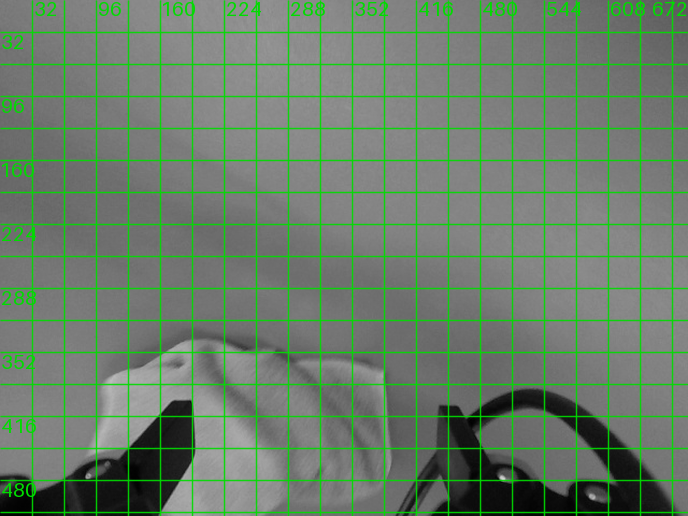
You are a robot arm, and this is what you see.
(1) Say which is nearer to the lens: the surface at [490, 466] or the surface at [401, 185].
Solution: The surface at [490, 466].
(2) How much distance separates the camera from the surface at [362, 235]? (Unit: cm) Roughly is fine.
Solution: Approx. 27 cm.
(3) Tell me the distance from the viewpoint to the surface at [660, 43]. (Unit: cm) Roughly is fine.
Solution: Approx. 24 cm.
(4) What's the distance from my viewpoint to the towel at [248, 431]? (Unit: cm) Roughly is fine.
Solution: Approx. 28 cm.
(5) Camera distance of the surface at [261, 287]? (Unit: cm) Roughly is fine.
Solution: Approx. 29 cm.
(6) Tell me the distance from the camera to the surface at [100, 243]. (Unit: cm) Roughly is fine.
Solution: Approx. 28 cm.
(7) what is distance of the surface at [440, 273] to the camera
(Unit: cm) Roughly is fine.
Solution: Approx. 28 cm.
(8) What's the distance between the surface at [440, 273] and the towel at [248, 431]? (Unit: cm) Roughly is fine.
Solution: Approx. 17 cm.
